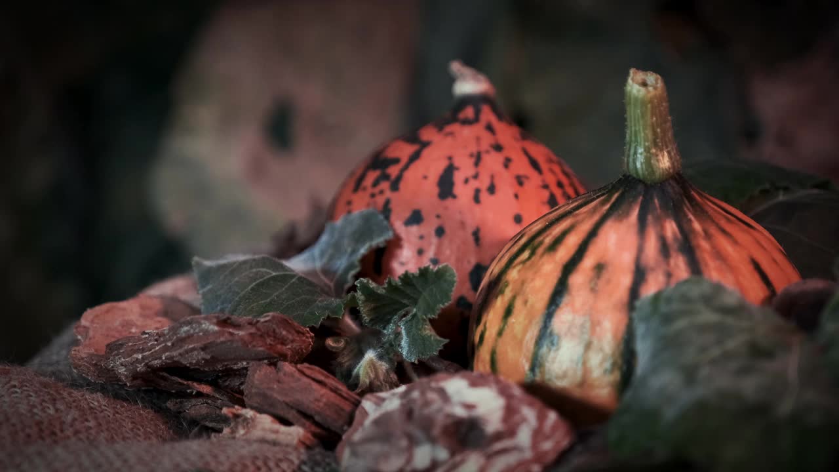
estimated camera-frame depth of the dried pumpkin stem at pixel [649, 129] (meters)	0.390
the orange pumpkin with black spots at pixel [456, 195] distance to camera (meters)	0.493
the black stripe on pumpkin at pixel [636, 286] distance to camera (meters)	0.377
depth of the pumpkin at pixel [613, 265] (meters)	0.382
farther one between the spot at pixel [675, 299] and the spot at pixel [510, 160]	spot at pixel [510, 160]
